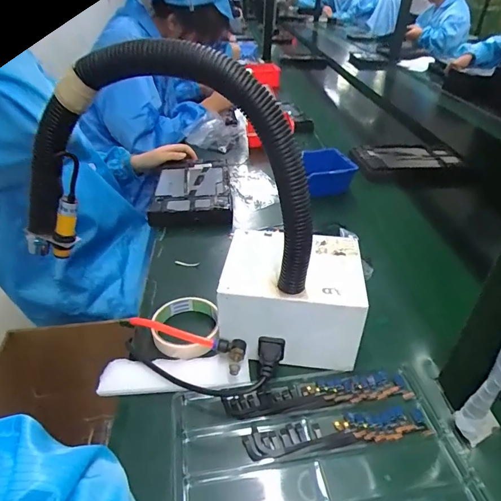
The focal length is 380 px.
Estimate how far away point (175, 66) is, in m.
0.339
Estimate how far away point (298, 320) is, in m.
0.407
